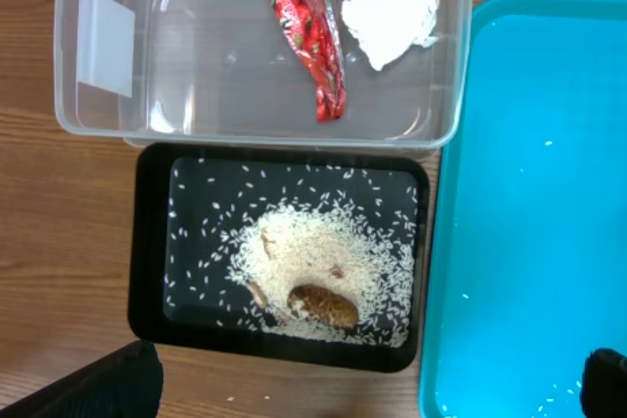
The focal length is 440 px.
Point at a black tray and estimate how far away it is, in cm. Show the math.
Pixel: (165, 323)
Opposite edges: (132, 248), (422, 266)
Size in pixels = √((422 - 132)² + (266 - 248)²) = 291 px
Physical size ≈ 26.8 cm
Distance from the camera = focal length · physical size / size in pixels = 440 · 26.8 / 291 = 40.5 cm
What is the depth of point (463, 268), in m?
0.407
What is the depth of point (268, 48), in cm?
42.2
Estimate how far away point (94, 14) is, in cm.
36.7
